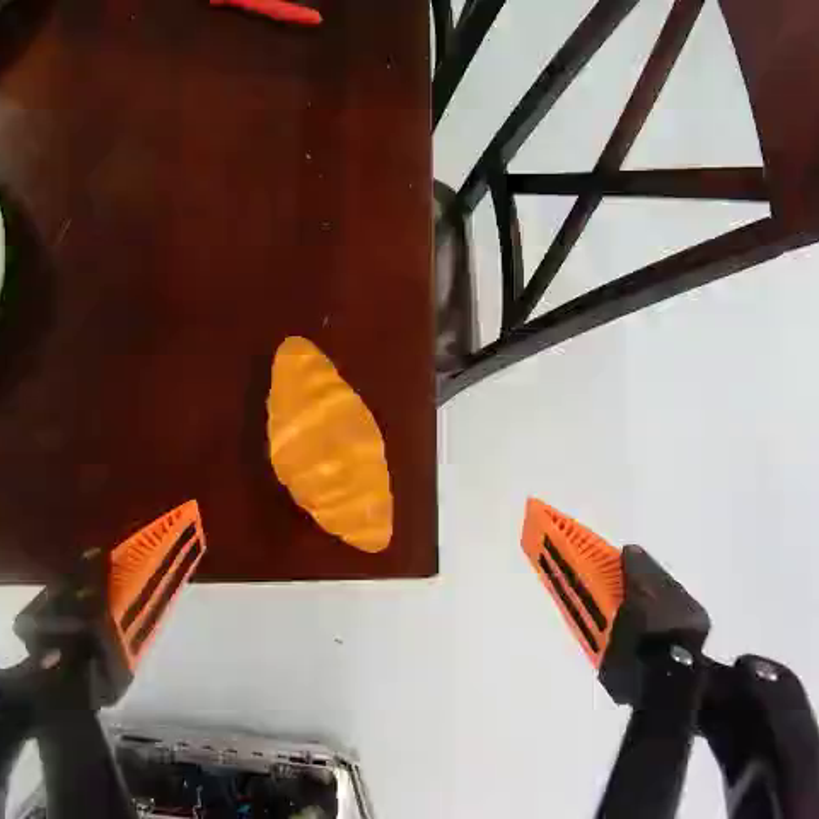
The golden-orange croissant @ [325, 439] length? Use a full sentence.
The real-world length of the golden-orange croissant @ [325, 439] comes to approximately 120 mm.
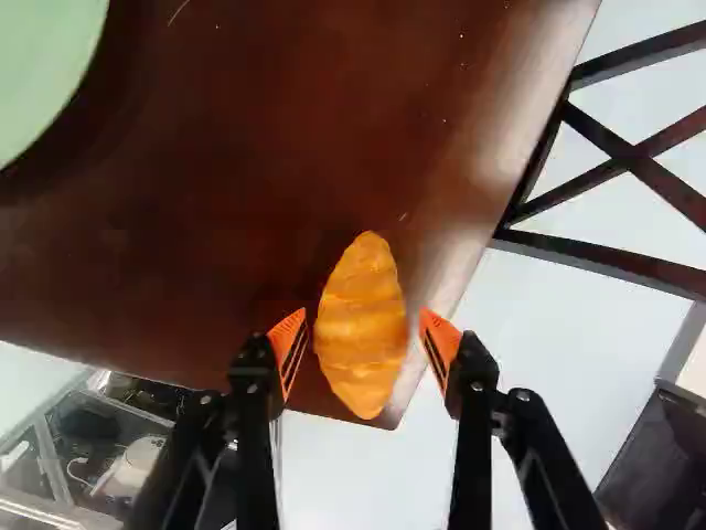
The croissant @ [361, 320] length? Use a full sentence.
The real-world length of the croissant @ [361, 320] comes to approximately 131 mm.
